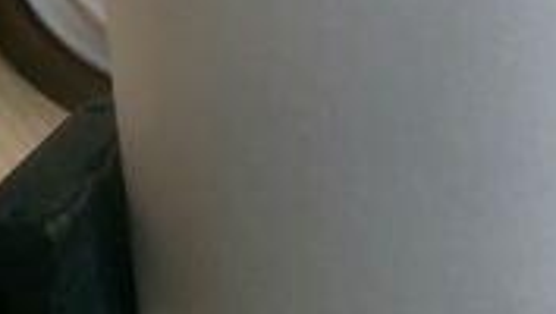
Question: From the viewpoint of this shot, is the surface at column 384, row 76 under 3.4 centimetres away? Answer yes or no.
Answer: No

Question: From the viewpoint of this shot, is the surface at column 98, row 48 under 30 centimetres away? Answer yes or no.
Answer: Yes

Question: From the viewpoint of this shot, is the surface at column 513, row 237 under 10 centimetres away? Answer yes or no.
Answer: Yes

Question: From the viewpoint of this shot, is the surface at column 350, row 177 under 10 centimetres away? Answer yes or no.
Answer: Yes

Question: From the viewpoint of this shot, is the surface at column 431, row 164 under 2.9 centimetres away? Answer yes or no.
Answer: No

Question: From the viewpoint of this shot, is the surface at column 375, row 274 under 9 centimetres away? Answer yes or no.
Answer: Yes

